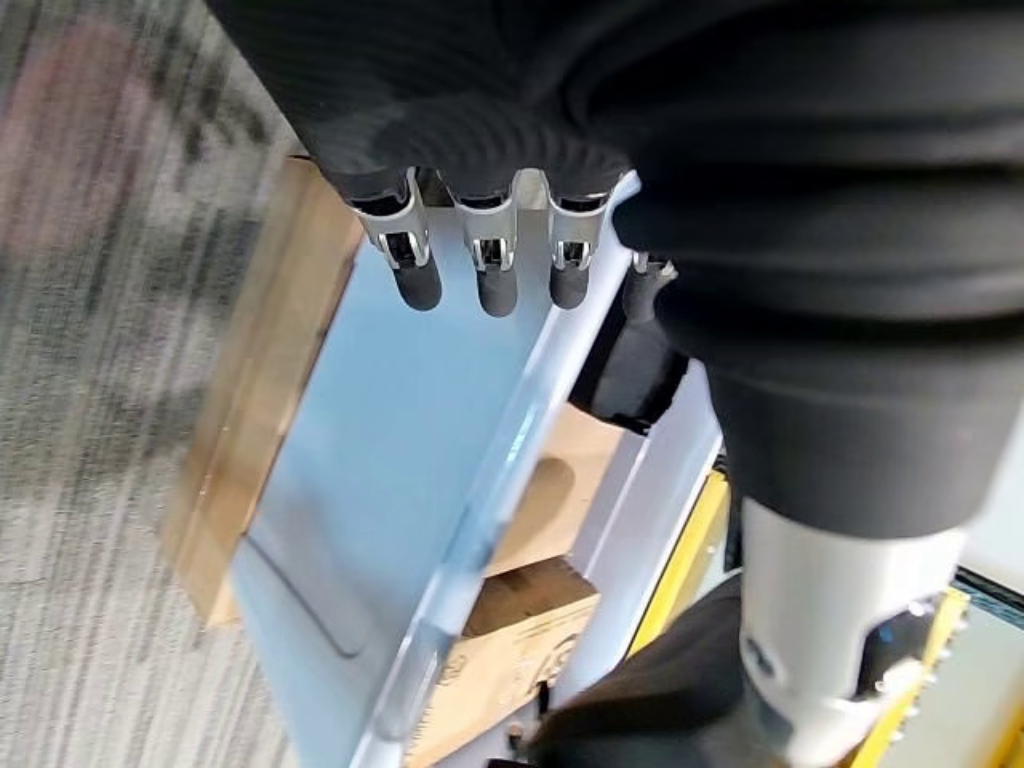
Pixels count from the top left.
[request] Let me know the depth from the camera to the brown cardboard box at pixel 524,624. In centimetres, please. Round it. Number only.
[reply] 50
